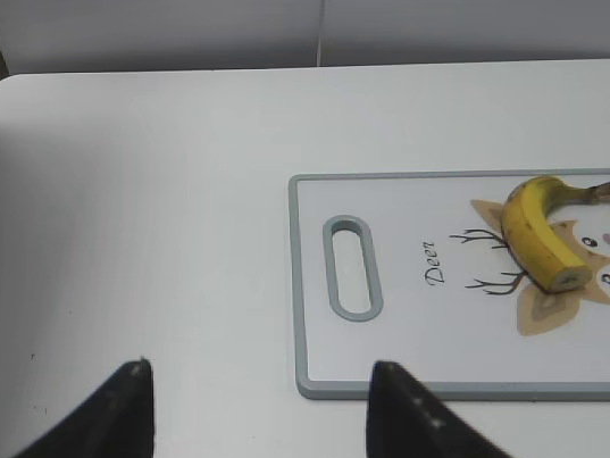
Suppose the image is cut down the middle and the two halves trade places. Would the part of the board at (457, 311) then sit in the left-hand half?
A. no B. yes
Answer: B
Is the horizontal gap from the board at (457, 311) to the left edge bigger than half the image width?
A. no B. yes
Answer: B
